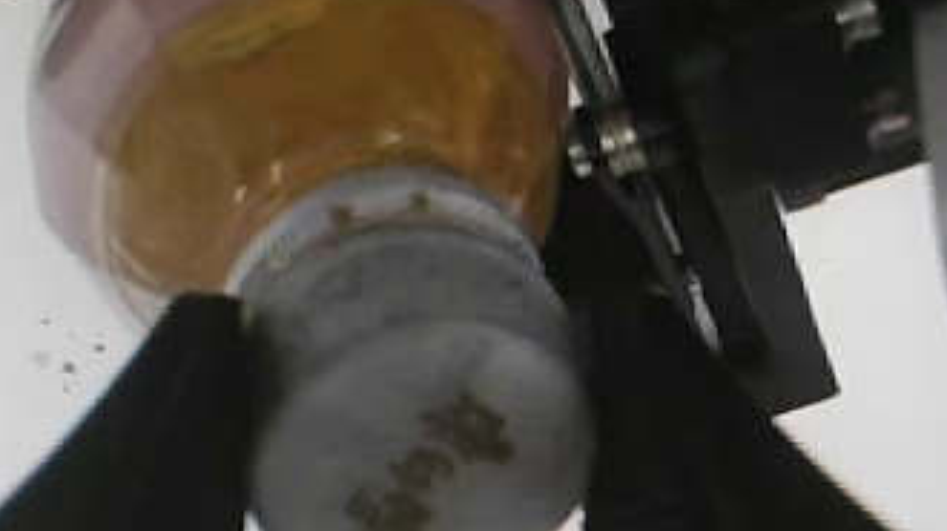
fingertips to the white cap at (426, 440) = 0.4 inches.
